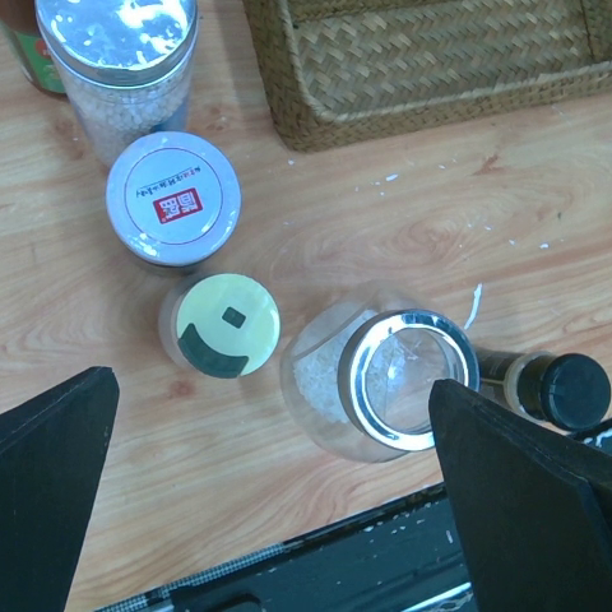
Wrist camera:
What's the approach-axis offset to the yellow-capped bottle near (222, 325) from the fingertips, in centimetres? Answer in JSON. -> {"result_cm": 6.9}
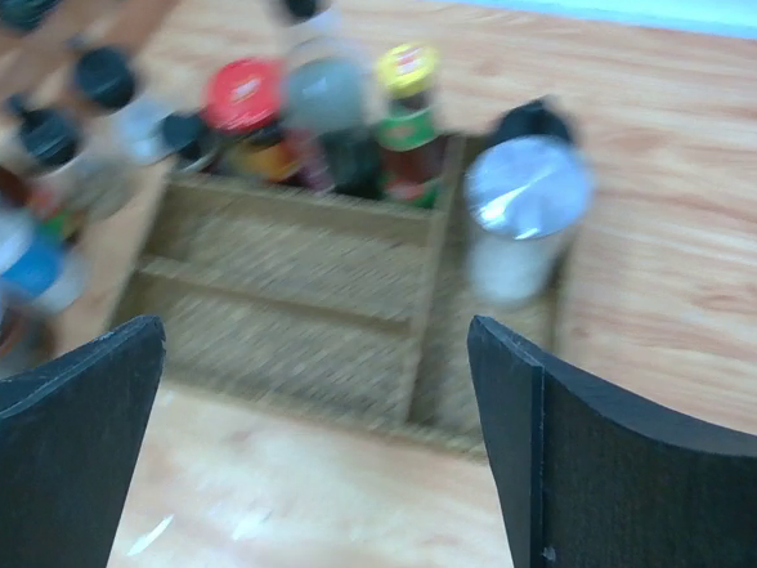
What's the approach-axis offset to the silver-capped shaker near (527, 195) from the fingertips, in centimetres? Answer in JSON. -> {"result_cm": 15.8}
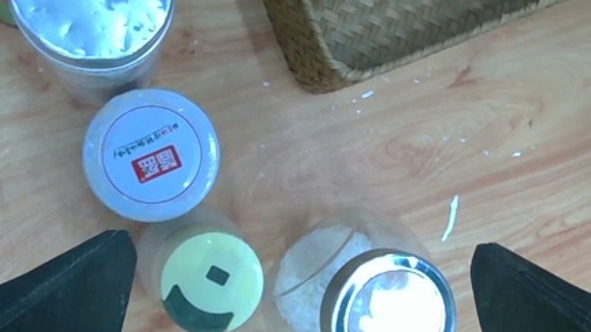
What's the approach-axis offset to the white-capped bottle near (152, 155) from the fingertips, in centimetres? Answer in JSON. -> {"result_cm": 9.4}
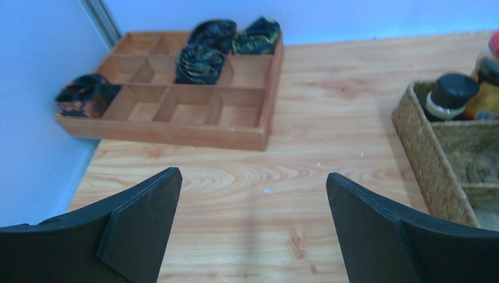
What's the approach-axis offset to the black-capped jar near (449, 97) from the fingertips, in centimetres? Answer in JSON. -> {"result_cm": 14.5}
